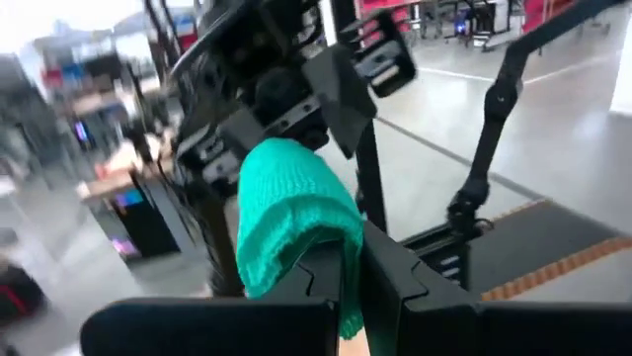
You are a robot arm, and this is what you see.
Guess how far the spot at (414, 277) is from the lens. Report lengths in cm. 6.6 centimetres, roughly.
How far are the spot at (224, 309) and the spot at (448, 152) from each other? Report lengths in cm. Roughly 307.9 centimetres.
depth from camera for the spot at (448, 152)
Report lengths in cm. Around 286.4 centimetres.
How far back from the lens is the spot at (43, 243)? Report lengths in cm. Its depth is about 287.0 centimetres.
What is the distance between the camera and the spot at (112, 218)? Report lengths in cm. Its depth is about 212.6 centimetres.
